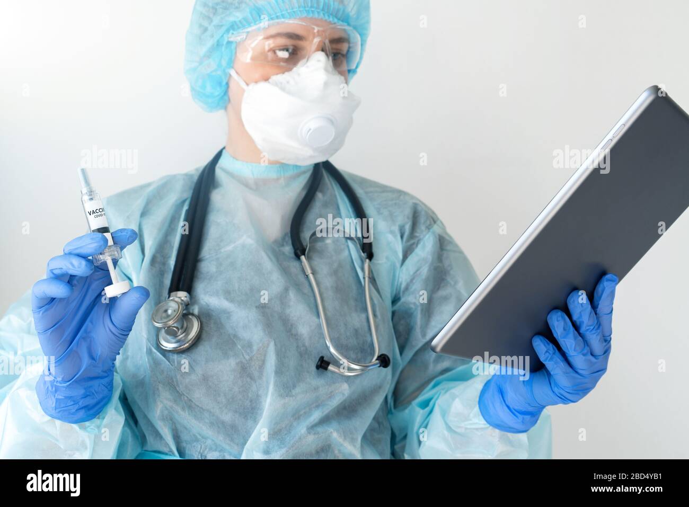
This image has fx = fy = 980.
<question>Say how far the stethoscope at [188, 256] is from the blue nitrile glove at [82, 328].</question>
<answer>~13.8 centimetres</answer>
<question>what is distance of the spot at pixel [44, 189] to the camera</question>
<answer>It's 117.3 centimetres away.</answer>
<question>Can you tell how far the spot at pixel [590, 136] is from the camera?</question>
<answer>Estimated at 125.0 centimetres.</answer>
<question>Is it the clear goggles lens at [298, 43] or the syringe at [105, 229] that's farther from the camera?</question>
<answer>Looks like the clear goggles lens.</answer>
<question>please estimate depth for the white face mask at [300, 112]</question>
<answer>I'd estimate 103.6 centimetres.</answer>
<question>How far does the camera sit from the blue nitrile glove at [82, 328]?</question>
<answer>Roughly 92.9 centimetres from the viewpoint.</answer>
